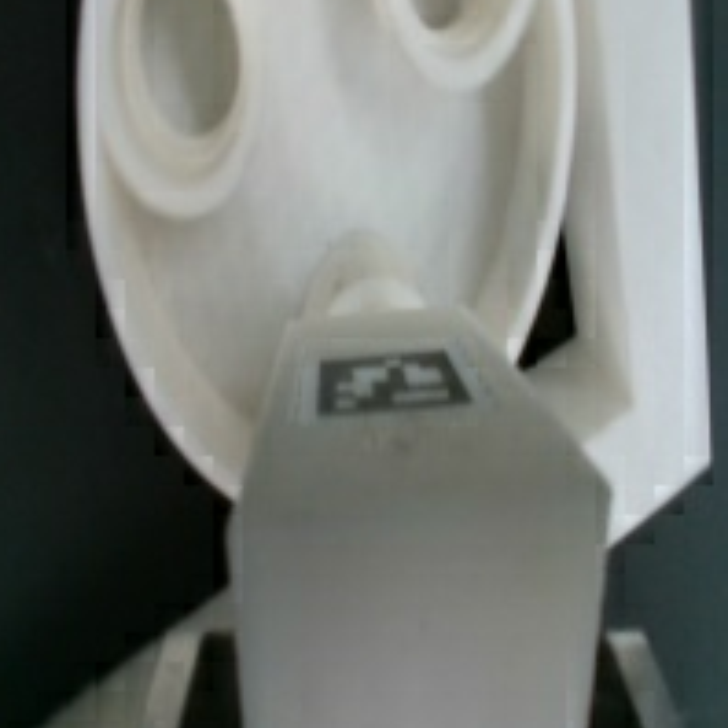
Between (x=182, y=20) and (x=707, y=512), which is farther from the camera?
(x=707, y=512)

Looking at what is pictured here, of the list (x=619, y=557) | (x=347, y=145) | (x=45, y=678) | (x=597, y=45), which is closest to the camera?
(x=597, y=45)

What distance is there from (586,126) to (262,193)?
0.077 metres

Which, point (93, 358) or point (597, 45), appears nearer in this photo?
point (597, 45)

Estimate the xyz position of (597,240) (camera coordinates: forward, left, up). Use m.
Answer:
(0.142, -0.057, 0.017)

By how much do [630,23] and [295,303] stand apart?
85 mm

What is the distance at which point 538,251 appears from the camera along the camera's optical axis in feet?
0.464

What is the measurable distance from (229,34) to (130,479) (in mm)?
72

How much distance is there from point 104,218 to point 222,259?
27mm

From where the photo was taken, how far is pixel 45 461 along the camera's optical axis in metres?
0.153

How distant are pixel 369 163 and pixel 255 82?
0.101ft

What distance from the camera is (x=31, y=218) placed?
140 mm

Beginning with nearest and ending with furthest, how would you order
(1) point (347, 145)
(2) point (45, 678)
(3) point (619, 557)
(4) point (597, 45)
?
(4) point (597, 45)
(1) point (347, 145)
(2) point (45, 678)
(3) point (619, 557)

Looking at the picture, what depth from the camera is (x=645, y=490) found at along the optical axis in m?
0.149

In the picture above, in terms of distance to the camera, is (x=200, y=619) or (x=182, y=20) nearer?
(x=182, y=20)

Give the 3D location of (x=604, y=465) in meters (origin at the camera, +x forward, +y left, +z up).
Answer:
(0.145, -0.060, -0.014)

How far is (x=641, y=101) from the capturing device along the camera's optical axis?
0.417 feet

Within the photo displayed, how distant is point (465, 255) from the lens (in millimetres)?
152

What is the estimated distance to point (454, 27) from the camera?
0.448ft

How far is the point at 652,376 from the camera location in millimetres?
142

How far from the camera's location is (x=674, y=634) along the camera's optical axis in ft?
0.661

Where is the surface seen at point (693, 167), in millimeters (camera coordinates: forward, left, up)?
(132, -75, 25)

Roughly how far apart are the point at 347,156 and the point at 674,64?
0.074 metres
